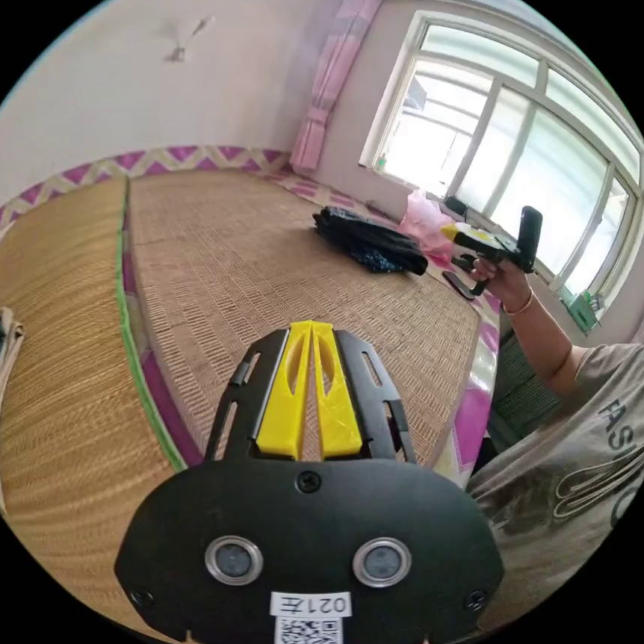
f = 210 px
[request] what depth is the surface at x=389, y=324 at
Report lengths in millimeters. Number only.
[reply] 649
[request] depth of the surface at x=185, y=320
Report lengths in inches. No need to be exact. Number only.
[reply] 17
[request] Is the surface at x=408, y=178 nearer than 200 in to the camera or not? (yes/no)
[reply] yes
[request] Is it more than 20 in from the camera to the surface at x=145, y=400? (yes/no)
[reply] no
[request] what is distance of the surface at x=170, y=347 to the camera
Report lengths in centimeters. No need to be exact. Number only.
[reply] 37
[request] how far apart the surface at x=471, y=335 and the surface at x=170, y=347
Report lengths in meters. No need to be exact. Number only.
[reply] 1.06
